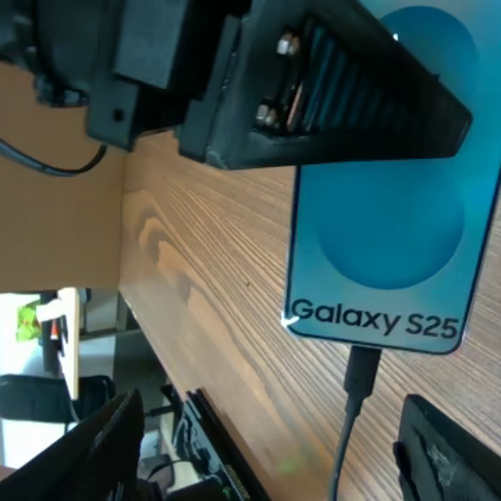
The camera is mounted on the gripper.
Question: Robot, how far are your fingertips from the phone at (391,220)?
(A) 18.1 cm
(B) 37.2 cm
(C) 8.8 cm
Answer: C

